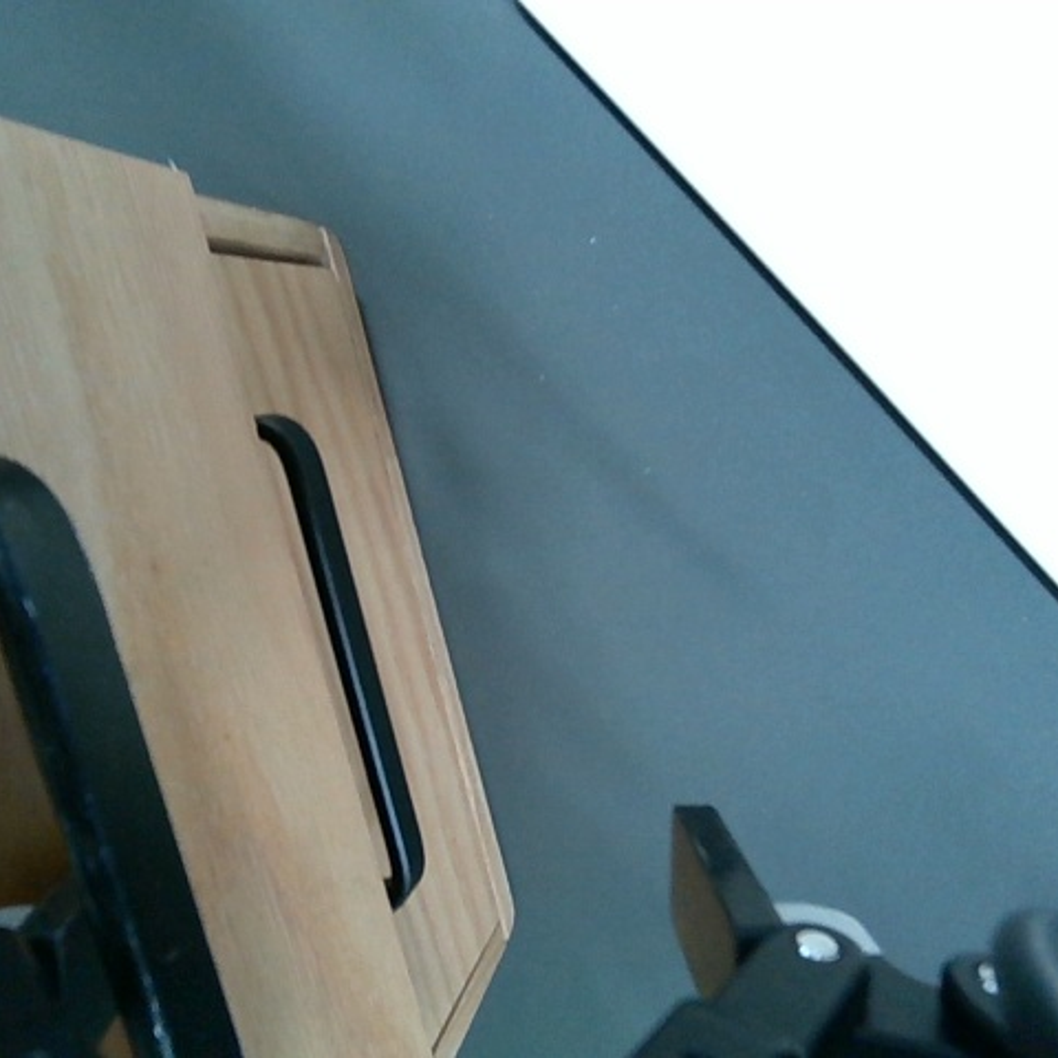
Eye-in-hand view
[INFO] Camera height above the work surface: 354 mm
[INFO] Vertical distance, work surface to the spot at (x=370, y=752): 135 mm
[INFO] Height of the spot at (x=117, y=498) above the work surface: 217 mm
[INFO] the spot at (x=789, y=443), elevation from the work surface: 0 mm
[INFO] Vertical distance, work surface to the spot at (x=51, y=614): 275 mm
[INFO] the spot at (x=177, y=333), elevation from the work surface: 180 mm
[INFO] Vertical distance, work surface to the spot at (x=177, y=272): 172 mm
